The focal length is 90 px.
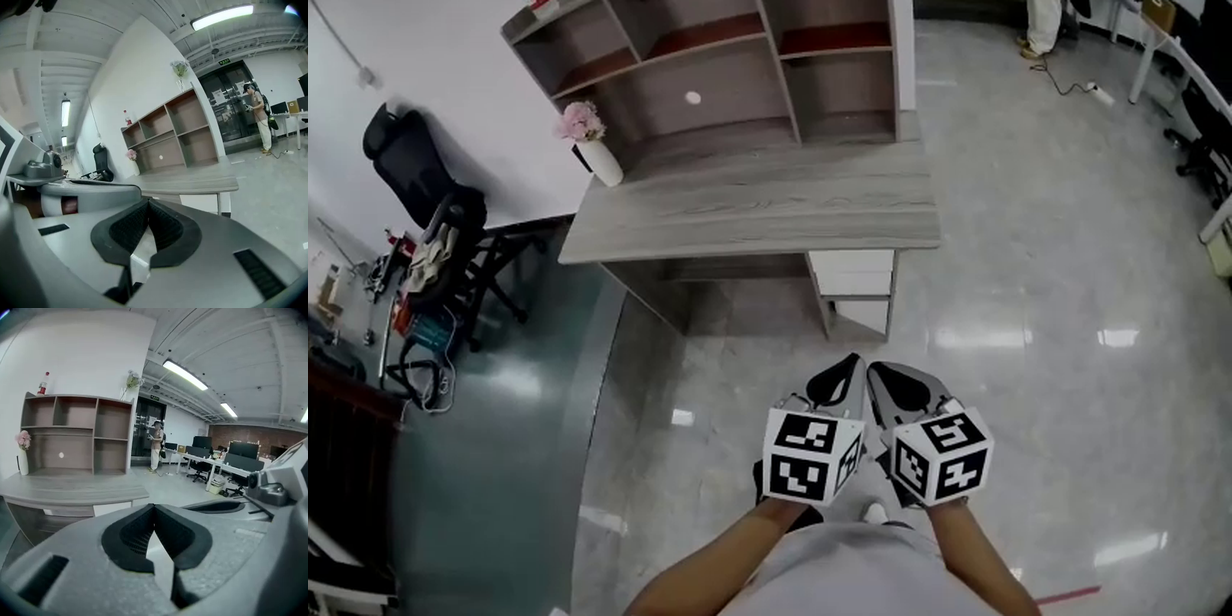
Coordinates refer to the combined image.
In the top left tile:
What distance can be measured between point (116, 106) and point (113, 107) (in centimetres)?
8.8

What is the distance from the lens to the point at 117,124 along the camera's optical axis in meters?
1.28

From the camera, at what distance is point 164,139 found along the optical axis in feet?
2.94

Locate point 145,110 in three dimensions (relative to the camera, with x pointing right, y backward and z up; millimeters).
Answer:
(-92, -929, 476)

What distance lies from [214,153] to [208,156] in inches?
2.30

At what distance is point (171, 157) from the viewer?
0.91 meters

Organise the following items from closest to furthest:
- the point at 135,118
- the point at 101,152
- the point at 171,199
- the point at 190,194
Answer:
the point at 190,194, the point at 171,199, the point at 135,118, the point at 101,152

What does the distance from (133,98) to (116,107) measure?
37.8 centimetres

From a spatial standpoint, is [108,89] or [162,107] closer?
[162,107]

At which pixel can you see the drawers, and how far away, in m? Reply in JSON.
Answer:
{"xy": [200, 204], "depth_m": 0.418}

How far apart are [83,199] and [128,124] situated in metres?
1.04

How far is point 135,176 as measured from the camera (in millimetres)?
985

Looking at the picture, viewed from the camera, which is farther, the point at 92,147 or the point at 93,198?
the point at 92,147

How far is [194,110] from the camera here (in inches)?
26.17

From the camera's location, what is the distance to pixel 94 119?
1719mm

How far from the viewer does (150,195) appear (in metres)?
0.62

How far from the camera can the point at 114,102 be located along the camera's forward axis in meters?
1.20

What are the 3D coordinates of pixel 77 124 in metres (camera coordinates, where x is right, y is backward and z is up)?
(-2.933, -2.764, 1.138)
